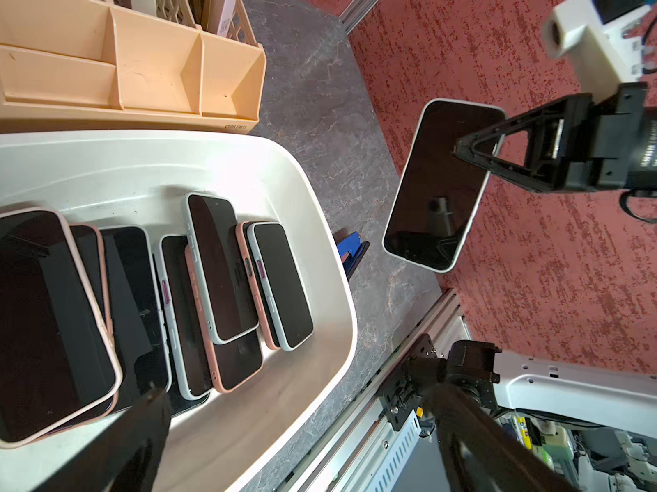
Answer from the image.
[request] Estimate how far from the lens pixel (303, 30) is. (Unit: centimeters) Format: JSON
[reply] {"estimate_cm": 57.9}
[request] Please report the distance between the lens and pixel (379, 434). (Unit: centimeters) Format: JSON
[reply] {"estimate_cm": 44.1}
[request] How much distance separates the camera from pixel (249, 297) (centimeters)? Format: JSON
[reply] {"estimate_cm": 31.3}
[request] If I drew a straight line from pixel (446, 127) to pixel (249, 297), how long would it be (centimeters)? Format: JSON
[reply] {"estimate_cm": 27.3}
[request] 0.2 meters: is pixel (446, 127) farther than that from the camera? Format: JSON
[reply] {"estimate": true}
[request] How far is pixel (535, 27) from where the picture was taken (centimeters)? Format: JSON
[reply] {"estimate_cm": 55.7}
